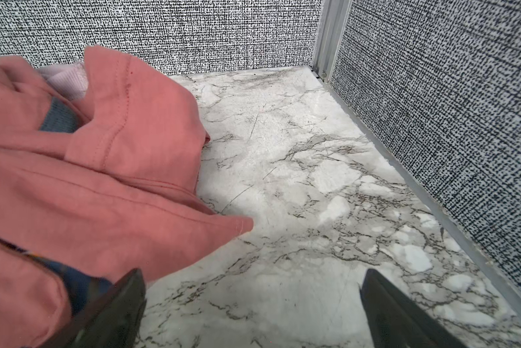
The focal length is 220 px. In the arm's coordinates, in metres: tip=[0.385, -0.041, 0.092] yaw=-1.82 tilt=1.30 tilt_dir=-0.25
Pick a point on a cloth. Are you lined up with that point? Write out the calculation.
Cloth: at (101, 185)
Where the gripper would land if lowered straight down: (250, 331)
Error right in the picture ≈ -0.087 m
Error up in the picture ≈ 0.048 m
Picture right, in the arm's axes = (cos(yaw), sin(yaw)) = (cos(-1.82), sin(-1.82)) = (-0.247, -0.969)
Picture up, in the arm's axes = (-sin(yaw), cos(yaw)) = (0.969, -0.247)
Move = error right * picture right + error up * picture up = -0.087 * (-0.247, -0.969) + 0.048 * (0.969, -0.247) = (0.068, 0.072) m
Goal = tip + move = (0.385, -0.041) + (0.068, 0.072) = (0.453, 0.031) m
Distance to move = sqrt(0.068^2 + 0.072^2) = 0.099 m
Lined up (within 0.02 m)? 0.099 >= 0.02, so no
